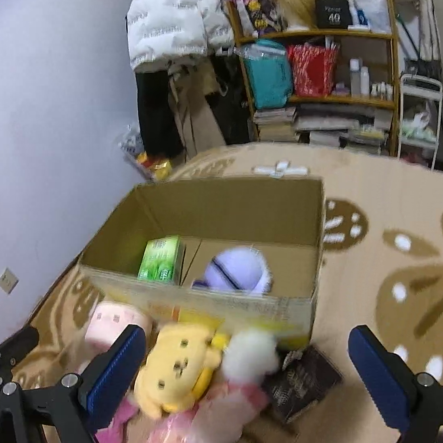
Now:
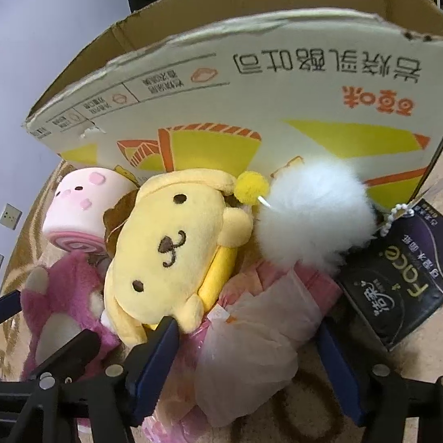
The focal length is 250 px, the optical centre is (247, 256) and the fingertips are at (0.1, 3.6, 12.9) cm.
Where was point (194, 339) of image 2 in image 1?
[188, 414]
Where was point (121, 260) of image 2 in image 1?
[151, 371]
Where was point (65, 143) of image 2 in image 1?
[112, 290]
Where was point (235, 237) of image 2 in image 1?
[212, 364]
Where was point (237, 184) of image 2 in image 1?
[213, 338]
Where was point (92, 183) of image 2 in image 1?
[126, 317]
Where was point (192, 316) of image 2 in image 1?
[189, 402]
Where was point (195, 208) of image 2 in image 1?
[193, 348]
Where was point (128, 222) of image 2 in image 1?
[154, 350]
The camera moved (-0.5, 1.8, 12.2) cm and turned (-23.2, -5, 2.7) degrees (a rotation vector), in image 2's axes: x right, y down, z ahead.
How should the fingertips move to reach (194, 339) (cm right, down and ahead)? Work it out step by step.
Same point in image 1: (188, 414)
Lens distortion: too large to triangulate
Estimated depth ≈ 11.1 cm
Right of the camera ≈ -2.5 cm
Down from the camera ≈ 3.9 cm
From the fingertips = (right, down, depth) - fingertips = (-2.5, 3.9, 11.1) - (0.1, 3.6, 12.9) = (-2.6, 0.3, -1.8) cm
Between the fingers? maybe
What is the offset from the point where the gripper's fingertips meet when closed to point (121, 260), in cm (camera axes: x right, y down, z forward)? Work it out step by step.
Same point in image 1: (151, 371)
Lens distortion: too large to triangulate
Estimated depth ≈ 11.1 cm
Right of the camera ≈ -6.2 cm
Down from the camera ≈ 0.2 cm
From the fingertips = (right, down, depth) - fingertips = (-6.2, 0.2, 11.1) - (0.1, 3.6, 12.9) = (-6.3, -3.4, -1.8) cm
Between the fingers? no
